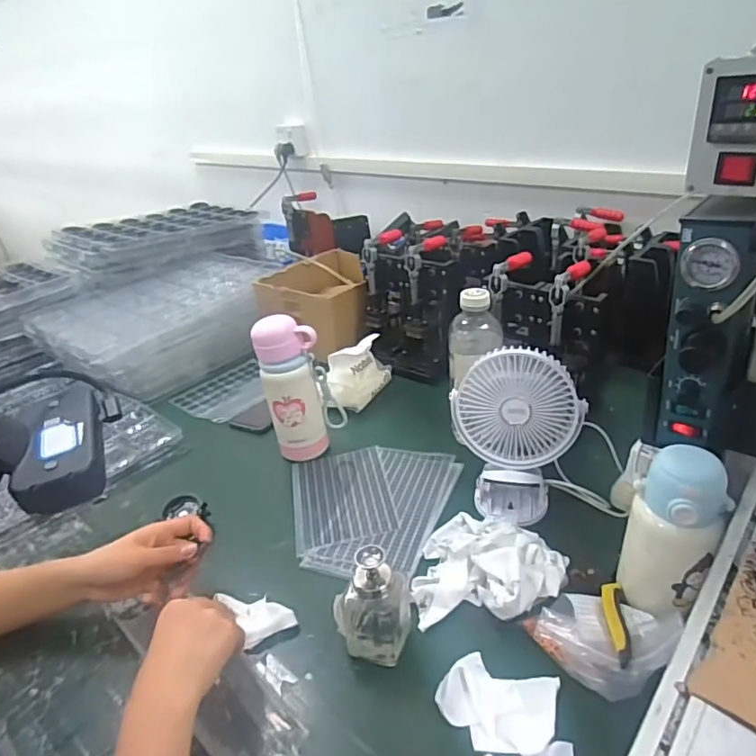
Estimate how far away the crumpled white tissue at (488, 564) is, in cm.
60.3
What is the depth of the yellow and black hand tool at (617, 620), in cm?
52.6
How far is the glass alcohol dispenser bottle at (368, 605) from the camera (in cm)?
52.5
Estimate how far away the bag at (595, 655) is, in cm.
52.6
